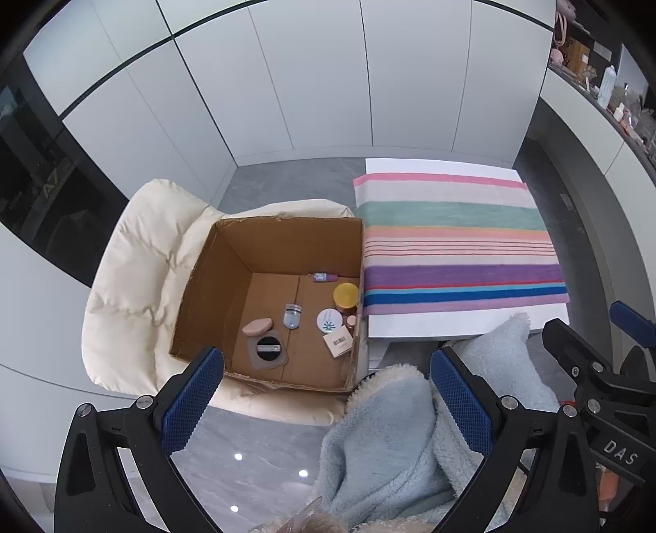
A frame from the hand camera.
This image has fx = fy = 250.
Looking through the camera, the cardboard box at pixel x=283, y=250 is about 0.53 m away.
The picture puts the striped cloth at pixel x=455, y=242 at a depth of 0.55 m.
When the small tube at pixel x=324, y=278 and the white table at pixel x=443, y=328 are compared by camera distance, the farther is the small tube.
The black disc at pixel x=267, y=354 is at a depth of 0.50 m.
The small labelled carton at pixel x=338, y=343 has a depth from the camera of 0.50 m.
